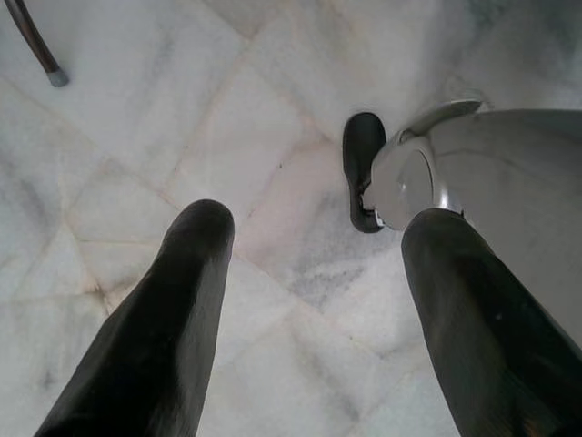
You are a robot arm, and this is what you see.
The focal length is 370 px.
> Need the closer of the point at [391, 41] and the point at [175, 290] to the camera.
The point at [175, 290].
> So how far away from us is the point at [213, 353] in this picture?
0.089 m.
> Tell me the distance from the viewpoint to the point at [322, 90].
0.566 m.
